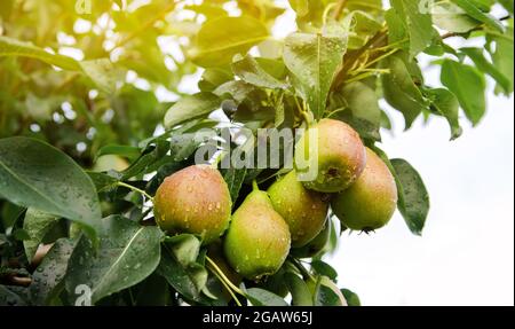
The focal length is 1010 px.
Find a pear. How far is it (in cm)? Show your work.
Position in the image: (256, 237)
Edges: (255, 280), (259, 190)
Apparent size = √((259 - 255)² + (280 - 190)²) = 90 px
True size ≈ 8.1 cm
Depth = focal length × true size / apparent size = 1010 × 8.1 / 90 = 90.9 cm
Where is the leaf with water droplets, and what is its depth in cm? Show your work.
Position in the image: (115, 258)
Edges: (66, 287), (160, 230)
Apparent size = √((160 - 66)² + (287 - 230)²) = 110 px
True size ≈ 9.2 cm
Depth = focal length × true size / apparent size = 1010 × 9.2 / 110 = 84.5 cm
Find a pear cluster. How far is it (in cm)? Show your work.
Position in the image: (283, 204)
Edges: (164, 229), (393, 179)
Apparent size = √((393 - 164)² + (229 - 179)²) = 234 px
True size ≈ 21.4 cm
Depth = focal length × true size / apparent size = 1010 × 21.4 / 234 = 92.4 cm
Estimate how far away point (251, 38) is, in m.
1.148
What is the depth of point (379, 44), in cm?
107.2
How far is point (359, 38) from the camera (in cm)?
105.7
